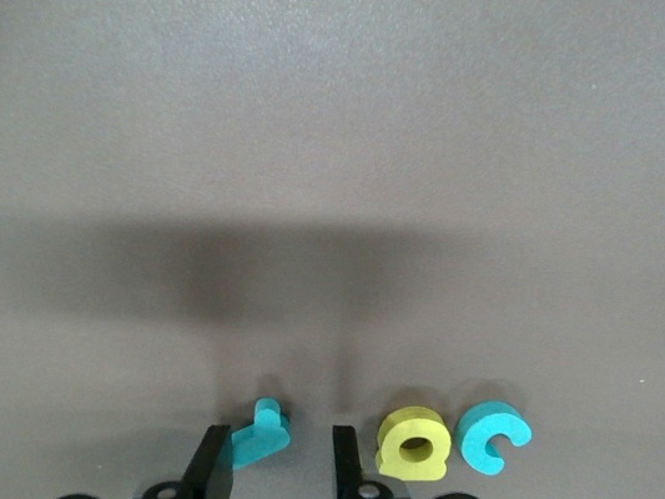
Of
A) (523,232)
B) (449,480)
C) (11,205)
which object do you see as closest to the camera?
(11,205)

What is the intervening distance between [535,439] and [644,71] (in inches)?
4.95

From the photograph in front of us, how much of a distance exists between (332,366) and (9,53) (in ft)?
0.422

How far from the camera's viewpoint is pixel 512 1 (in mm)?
138

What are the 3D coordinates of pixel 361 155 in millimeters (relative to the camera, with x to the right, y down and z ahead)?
(8, -27, 143)

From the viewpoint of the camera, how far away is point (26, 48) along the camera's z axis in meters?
0.126

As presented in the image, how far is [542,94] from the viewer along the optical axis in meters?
0.145

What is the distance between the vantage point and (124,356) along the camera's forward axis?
149 mm

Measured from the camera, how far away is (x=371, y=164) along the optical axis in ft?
0.473

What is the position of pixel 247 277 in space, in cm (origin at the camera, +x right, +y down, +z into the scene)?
(-2.6, 0.9, 14.8)

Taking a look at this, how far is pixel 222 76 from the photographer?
13.3cm

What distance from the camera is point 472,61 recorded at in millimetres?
141

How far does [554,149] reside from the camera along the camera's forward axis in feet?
0.492

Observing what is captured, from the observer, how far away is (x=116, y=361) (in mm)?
149

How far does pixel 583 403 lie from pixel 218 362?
5.09 inches

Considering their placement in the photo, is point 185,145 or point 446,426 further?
point 446,426

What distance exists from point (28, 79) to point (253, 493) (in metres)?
0.148

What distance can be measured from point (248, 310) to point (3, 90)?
0.298ft

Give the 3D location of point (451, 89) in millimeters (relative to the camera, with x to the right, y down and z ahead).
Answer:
(34, -46, 142)

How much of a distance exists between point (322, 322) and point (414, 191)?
5.0 cm

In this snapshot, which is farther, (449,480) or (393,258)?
(449,480)

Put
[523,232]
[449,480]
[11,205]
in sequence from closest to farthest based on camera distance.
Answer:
[11,205] < [523,232] < [449,480]

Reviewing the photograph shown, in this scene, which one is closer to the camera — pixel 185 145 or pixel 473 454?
pixel 185 145
